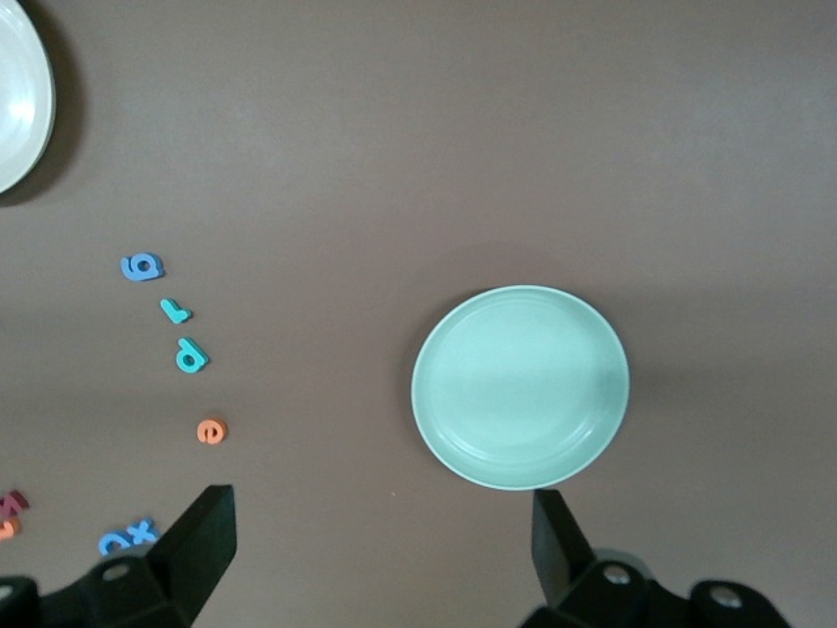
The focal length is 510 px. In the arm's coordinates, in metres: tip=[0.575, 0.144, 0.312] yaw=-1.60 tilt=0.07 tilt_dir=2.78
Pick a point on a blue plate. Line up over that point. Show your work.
Blue plate: at (521, 385)
Where the gripper would land: (414, 318)
Error right in the image: about 0.100 m
Error up in the image: about -0.065 m
Image right, in the arm's axes = (cos(yaw), sin(yaw)) = (cos(-1.60), sin(-1.60)) = (-0.029, -1.000)
Image up, in the arm's axes = (-sin(yaw), cos(yaw)) = (1.000, -0.029)
Move = error right * image right + error up * image up = 0.100 * (-0.029, -1.000) + (-0.065) * (1.000, -0.029) = (-0.068, -0.098) m
Target = tip + move = (0.575, 0.144) + (-0.068, -0.098) = (0.507, 0.046) m
Distance to move = sqrt((-0.068)^2 + (-0.098)^2) = 0.119 m
Lined up already (within 0.02 m)? 0.119 >= 0.02, so no
